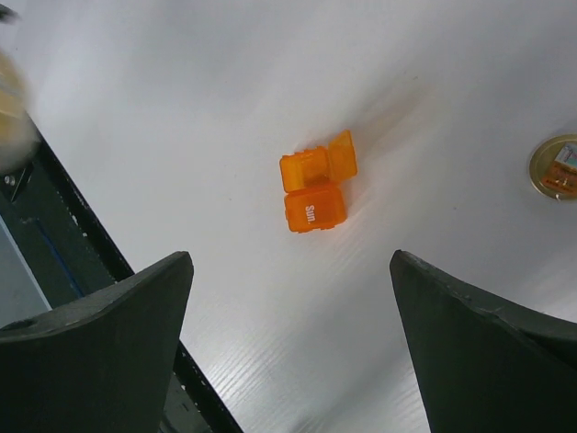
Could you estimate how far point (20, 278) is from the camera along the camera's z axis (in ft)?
1.63

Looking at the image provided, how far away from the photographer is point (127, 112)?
0.38 metres

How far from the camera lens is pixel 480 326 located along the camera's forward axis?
0.258 ft

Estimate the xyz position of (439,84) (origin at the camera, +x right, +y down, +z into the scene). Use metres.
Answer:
(0.100, -0.088, 0.236)

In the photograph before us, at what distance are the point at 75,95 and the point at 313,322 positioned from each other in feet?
1.25

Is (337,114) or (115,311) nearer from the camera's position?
(115,311)

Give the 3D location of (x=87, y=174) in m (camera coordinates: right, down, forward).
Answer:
(-0.235, -0.049, 0.421)

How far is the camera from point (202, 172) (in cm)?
33.6

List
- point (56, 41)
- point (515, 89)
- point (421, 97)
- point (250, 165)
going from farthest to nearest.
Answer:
point (56, 41) > point (250, 165) > point (421, 97) > point (515, 89)

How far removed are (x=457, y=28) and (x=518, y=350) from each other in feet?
0.76

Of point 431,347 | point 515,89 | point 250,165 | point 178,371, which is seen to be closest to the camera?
point 431,347

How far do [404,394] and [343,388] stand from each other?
47 mm

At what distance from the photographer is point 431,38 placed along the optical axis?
237 mm

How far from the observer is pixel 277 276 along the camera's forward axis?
30.2 cm

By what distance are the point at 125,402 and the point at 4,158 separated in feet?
0.32

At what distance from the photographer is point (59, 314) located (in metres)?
0.08

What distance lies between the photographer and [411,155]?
0.809ft

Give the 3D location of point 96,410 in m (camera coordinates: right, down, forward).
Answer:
(-0.043, 0.043, 0.080)

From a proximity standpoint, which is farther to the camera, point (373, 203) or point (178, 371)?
point (178, 371)

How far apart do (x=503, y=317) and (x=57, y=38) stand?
21.39 inches

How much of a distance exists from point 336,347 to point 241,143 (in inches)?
7.35

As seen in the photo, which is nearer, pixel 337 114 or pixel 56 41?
pixel 337 114

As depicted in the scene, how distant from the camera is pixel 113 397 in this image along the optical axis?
8.6 centimetres
